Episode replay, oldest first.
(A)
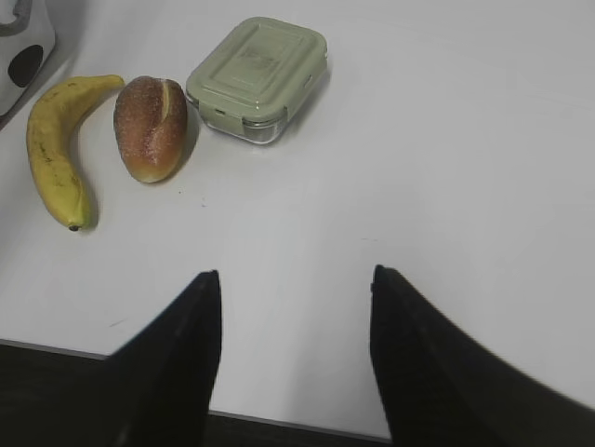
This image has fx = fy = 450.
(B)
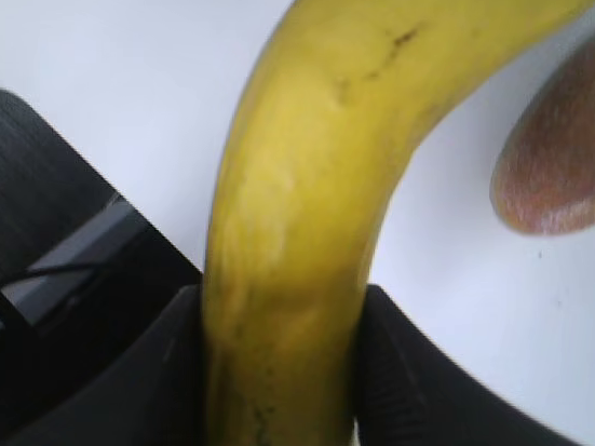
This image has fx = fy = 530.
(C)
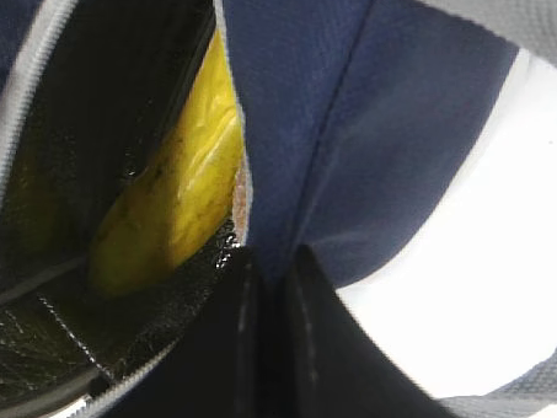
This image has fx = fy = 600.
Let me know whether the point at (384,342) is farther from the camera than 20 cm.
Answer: Yes.
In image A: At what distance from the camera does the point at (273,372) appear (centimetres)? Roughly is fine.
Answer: Looking through the camera, the point at (273,372) is about 33 cm away.
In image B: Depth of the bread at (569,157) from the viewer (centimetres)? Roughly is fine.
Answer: The distance between the lens and the bread at (569,157) is 23 cm.
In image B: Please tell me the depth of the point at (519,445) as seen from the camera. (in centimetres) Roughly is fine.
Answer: The point at (519,445) sits 6 cm from the camera.
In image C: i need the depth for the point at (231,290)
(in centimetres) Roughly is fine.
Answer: In camera coordinates, the point at (231,290) has a depth of 10 cm.
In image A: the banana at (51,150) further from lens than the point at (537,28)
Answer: No.
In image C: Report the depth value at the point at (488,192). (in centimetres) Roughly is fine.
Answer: Relative to the camera, the point at (488,192) sits at a depth of 29 cm.
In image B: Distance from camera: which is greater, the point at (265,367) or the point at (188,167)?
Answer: From the camera's viewpoint, the farther of the point at (265,367) and the point at (188,167) is the point at (188,167).
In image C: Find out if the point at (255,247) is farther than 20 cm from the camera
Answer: No.
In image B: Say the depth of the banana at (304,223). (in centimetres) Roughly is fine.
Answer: The banana at (304,223) lies at roughly 9 cm from the camera.
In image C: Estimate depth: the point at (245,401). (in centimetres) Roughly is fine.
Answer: The camera sees the point at (245,401) at a depth of 7 cm.
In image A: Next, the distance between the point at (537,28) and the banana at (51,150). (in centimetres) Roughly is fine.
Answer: From the point at (537,28) to the banana at (51,150) it is 55 cm.
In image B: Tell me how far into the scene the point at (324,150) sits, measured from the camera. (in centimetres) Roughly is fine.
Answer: The point at (324,150) lies at roughly 9 cm from the camera.
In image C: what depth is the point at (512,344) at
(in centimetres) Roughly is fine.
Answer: The range from the camera to the point at (512,344) is 29 cm.
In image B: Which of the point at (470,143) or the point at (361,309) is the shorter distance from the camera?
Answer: Of the point at (470,143) and the point at (361,309), nearest the camera position is the point at (361,309).
